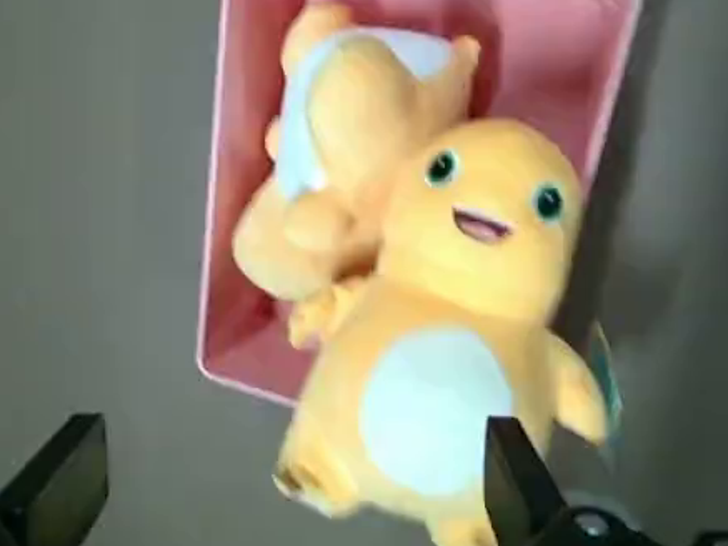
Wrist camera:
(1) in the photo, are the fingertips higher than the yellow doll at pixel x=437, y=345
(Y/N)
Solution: N.
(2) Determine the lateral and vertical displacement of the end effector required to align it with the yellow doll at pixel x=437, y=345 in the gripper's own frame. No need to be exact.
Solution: Move 6 cm to the right and 4 cm down.
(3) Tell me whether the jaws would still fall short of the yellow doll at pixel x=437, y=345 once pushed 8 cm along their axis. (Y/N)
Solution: Y
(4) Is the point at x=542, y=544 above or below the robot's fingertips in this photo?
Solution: The point at x=542, y=544 appears below the robot's fingertips in the photo.
